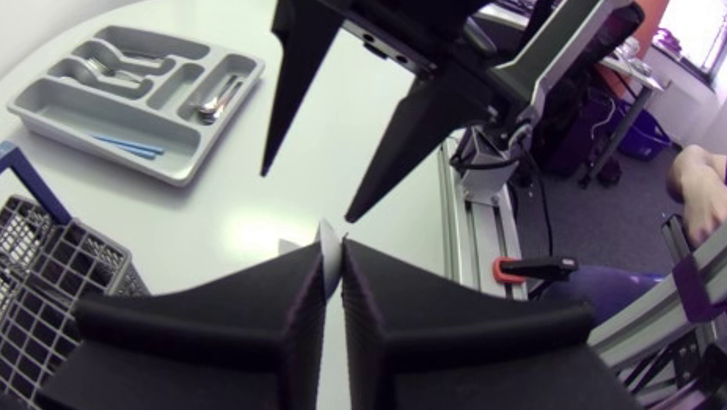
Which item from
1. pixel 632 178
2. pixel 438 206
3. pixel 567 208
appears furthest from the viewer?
pixel 632 178

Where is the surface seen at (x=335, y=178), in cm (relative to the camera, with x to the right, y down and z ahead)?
(-3.6, -3.4, 45.6)

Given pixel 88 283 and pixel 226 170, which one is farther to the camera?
pixel 226 170

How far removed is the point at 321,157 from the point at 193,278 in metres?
0.233

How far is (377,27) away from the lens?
0.154m

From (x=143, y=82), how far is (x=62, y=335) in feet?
1.346

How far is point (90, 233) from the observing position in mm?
203

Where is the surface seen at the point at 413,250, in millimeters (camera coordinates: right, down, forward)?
(59, 54, 414)

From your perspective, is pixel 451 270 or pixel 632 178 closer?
pixel 451 270

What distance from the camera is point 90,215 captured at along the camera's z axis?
1.084 feet

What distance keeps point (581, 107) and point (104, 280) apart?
1.634 m

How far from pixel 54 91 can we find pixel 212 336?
0.611 m

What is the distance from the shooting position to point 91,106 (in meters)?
0.396

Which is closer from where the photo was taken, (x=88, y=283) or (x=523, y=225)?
(x=88, y=283)

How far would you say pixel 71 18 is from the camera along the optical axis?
0.581 meters

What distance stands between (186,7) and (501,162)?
792mm

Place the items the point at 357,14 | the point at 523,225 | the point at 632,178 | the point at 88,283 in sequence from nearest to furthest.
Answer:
the point at 357,14 < the point at 88,283 < the point at 523,225 < the point at 632,178

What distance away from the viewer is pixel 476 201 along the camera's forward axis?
425 mm

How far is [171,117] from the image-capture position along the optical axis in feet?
1.324

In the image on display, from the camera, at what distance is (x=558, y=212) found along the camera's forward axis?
1571 millimetres

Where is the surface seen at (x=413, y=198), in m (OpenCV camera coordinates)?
(0.066, -0.007, 0.464)

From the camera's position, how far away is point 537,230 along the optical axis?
4.884 ft
